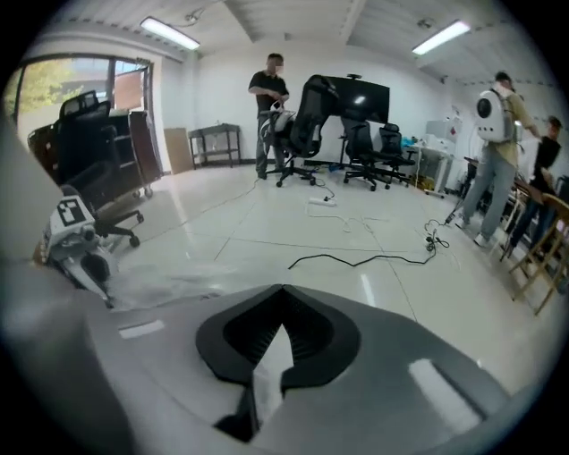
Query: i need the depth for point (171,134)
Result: 194 centimetres
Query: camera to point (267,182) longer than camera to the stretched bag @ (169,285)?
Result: yes
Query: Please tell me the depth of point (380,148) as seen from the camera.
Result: 208 centimetres
